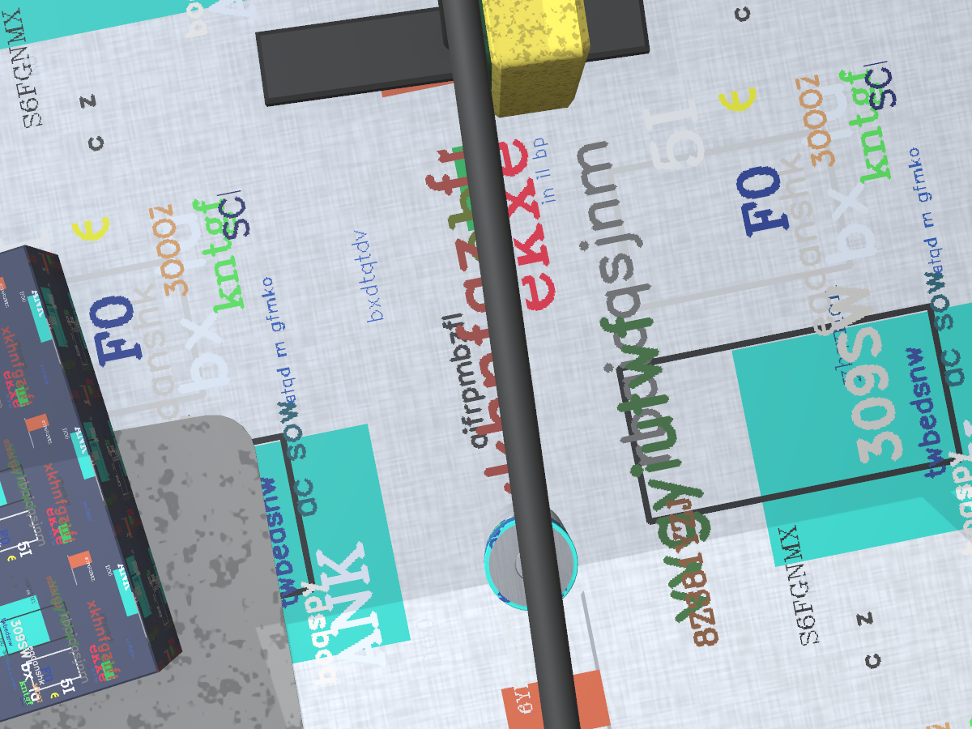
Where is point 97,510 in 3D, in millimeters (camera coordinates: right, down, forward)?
(-149, 56, 848)

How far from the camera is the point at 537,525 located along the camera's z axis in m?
0.476

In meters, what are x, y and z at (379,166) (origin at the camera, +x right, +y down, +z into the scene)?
(-0.044, -0.082, 0.918)

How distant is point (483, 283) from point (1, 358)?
1.361 feet

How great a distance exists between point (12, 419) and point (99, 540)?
2.25 inches

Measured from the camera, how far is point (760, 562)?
916 millimetres

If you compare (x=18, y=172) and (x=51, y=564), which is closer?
(x=51, y=564)

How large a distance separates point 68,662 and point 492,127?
436mm

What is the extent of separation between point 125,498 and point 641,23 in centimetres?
28.6

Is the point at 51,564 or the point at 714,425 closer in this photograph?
the point at 51,564

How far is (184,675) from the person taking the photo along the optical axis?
3.002 feet

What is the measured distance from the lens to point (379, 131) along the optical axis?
3.012 feet

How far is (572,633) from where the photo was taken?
36.07 inches

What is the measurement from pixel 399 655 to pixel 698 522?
13.6cm

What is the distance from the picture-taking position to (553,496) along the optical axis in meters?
0.917

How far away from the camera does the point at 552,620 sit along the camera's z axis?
0.476 metres

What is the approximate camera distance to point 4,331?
849 millimetres

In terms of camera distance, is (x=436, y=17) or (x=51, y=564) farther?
(x=436, y=17)

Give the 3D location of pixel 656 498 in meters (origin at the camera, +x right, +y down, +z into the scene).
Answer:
(0.071, 0.056, 0.917)

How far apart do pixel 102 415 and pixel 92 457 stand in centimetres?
5.2

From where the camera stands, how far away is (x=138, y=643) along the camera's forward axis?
2.782ft
